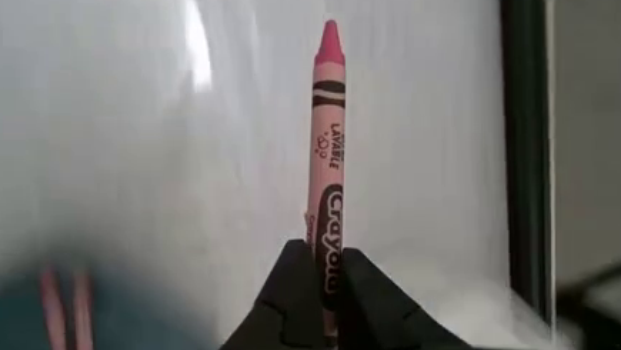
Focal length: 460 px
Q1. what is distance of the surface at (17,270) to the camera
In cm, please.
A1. About 22.2 cm.

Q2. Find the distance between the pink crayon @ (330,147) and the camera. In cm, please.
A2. About 10.6 cm.

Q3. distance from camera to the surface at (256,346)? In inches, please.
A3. About 2.3 in.

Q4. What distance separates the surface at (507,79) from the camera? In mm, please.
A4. About 323 mm.

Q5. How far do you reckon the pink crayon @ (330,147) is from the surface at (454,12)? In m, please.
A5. About 0.238 m.

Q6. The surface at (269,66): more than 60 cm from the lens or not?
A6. No.

